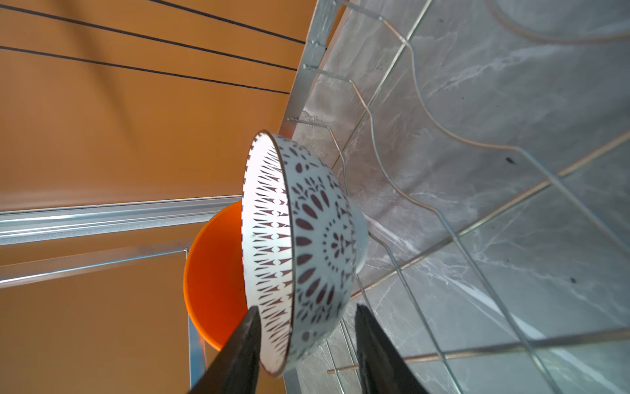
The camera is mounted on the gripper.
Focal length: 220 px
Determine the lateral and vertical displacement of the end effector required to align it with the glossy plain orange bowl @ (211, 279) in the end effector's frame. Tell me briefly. It's 3 inches left and 2 inches down.
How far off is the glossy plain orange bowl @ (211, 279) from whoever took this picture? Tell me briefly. 7 inches from the camera.
